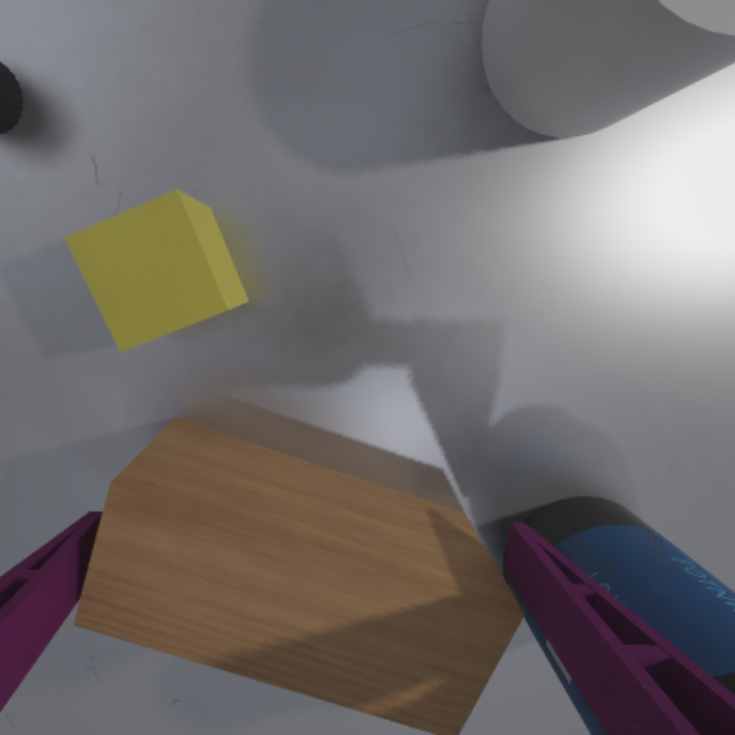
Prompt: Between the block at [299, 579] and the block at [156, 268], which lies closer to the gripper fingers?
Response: the block at [299, 579]

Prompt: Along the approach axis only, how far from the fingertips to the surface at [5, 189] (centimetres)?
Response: 2.4 centimeters

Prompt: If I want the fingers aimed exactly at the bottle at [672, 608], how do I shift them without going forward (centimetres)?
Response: 7.5 centimeters right / 0.1 centimeters down

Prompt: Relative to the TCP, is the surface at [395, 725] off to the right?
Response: yes

